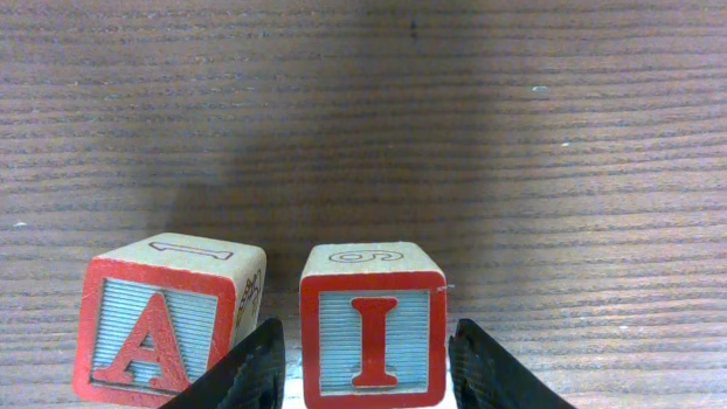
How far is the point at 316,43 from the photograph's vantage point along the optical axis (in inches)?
3.97

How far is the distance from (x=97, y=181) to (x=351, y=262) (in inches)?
2.87

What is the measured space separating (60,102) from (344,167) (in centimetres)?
7.6

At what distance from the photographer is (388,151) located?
0.105 metres

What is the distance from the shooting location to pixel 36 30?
97 millimetres

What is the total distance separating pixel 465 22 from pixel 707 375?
13.1 cm

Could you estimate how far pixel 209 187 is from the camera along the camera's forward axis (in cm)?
10.3

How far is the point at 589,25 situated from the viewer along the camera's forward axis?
10.4 cm

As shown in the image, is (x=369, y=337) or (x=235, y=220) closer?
(x=369, y=337)

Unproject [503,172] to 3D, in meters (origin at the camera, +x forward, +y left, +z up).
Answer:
(0.107, -0.039, 0.009)

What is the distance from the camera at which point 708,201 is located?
11.1cm

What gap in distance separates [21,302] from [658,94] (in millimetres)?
187

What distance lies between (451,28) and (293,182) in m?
0.060

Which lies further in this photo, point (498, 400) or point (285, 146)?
point (285, 146)

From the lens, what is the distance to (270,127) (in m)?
0.102

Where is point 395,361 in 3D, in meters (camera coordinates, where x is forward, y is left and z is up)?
(0.078, -0.007, -0.032)

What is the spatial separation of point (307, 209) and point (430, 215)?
34 millimetres

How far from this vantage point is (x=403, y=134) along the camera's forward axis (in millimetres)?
104

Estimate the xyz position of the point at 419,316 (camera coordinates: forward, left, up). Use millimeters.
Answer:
(78, -11, -23)

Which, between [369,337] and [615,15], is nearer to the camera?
[369,337]

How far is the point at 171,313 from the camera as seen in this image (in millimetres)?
76
